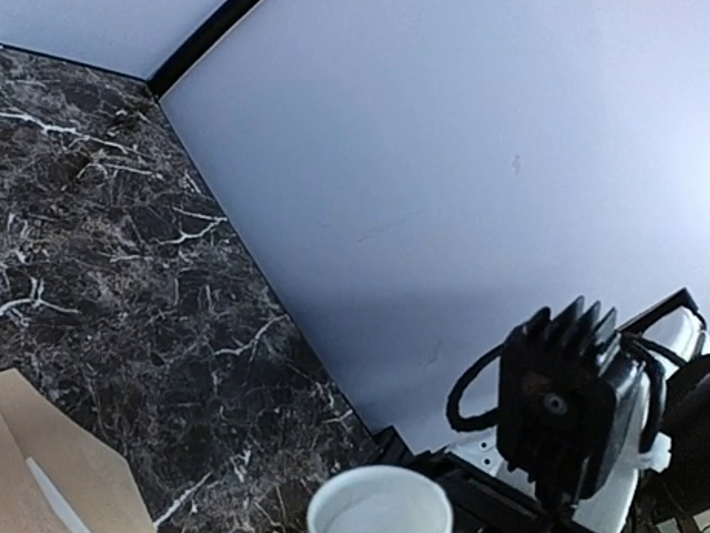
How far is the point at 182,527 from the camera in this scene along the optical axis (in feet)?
1.297

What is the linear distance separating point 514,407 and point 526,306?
612 mm

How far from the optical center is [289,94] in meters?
0.824

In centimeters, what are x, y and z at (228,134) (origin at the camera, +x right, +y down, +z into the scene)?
(-21.8, -22.6, 87.0)

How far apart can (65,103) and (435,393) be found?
0.677 metres

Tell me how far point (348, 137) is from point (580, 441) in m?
0.711

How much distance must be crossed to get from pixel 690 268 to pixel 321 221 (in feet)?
1.837

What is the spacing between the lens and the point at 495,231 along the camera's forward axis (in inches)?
28.95

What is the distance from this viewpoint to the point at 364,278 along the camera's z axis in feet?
2.654

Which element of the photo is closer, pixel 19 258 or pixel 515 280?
pixel 19 258

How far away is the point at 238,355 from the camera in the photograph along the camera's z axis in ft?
2.014

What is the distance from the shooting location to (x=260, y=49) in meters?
0.836

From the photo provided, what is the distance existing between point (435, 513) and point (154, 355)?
1.586ft

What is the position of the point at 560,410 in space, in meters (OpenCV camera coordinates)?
(0.057, 0.040, 0.136)

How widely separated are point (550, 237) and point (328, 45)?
17.89 inches

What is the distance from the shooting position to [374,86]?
2.544 feet

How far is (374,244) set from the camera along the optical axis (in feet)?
2.622

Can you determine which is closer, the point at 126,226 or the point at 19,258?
the point at 19,258

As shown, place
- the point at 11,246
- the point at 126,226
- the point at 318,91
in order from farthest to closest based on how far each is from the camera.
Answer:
1. the point at 318,91
2. the point at 126,226
3. the point at 11,246

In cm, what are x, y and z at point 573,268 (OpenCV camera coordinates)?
(30.8, 0.1, 70.0)

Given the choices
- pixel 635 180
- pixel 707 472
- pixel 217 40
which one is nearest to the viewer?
pixel 707 472

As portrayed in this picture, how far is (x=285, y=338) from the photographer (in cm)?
72.2
